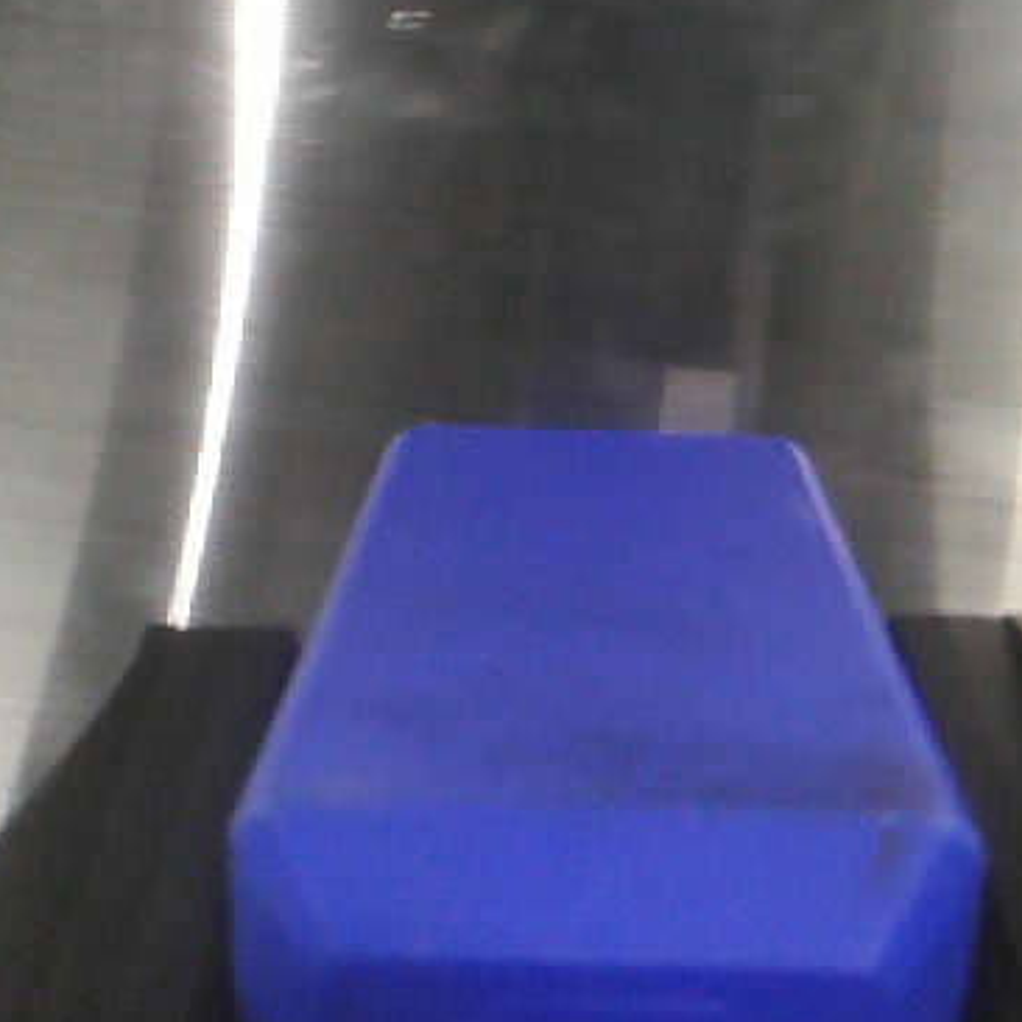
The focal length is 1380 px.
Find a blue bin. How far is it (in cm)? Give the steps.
Location: (601, 788)
Opposite edges: (266, 741), (934, 741)
Span in pixels = 934 - 266 = 668 px
True span ≈ 3.8 cm
Depth = focal length × true span / span in pixels = 1380 × 3.8 / 668 = 7.9 cm
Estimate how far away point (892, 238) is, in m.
0.209
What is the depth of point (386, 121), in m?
0.214
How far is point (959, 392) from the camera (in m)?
0.208
